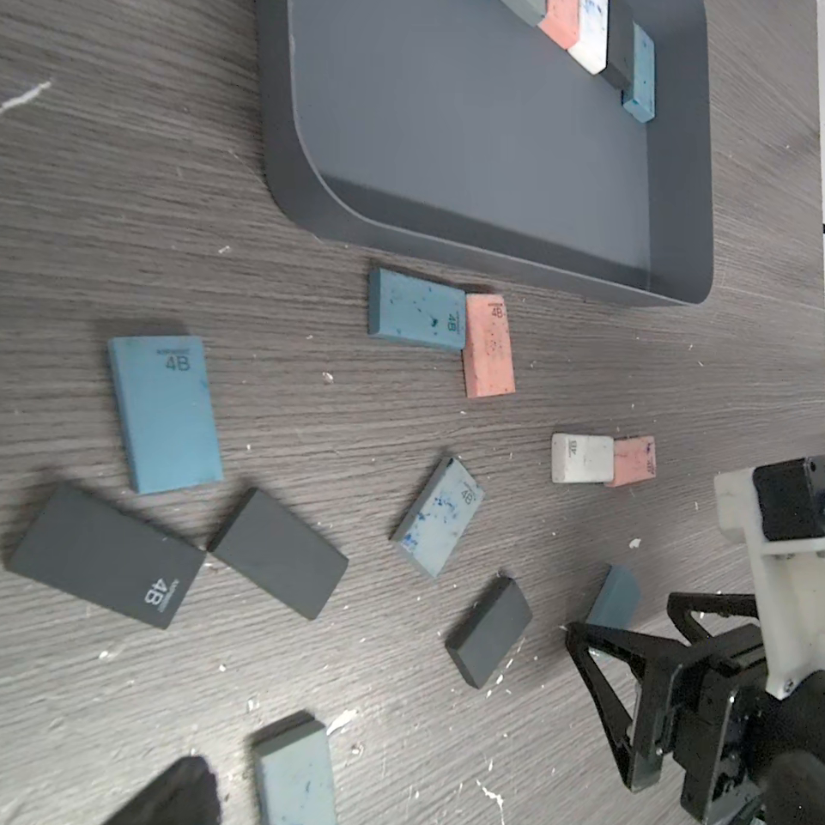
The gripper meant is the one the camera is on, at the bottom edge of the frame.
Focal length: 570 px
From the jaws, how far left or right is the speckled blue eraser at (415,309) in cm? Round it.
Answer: 3 cm to the left
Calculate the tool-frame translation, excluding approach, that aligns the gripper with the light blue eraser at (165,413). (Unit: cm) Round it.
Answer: 10 cm to the left; 2 cm up
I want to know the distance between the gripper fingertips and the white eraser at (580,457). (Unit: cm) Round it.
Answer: roughly 23 cm
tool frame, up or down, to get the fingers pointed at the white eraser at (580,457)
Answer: down
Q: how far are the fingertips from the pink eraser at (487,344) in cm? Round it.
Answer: roughly 20 cm
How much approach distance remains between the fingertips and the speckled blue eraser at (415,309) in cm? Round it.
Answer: roughly 18 cm
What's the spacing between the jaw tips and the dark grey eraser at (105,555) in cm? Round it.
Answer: roughly 13 cm
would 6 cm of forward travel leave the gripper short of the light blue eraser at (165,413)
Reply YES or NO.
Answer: YES
